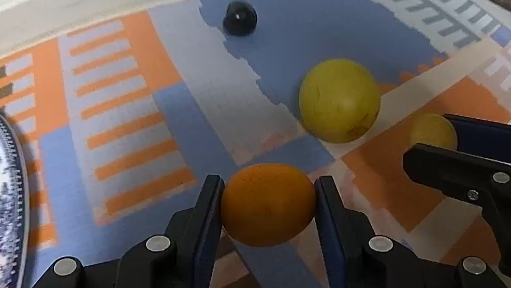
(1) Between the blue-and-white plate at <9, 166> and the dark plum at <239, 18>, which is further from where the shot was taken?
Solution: It's the dark plum.
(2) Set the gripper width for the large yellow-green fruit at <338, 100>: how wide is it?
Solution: roughly 4.9cm
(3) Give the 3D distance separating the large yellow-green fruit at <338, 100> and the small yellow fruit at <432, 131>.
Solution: It comes to 5.4cm.
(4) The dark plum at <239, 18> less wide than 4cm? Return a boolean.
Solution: true
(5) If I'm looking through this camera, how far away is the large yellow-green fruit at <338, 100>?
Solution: 17.0cm, roughly.
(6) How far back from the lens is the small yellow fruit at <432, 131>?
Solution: Its depth is about 13.8cm.
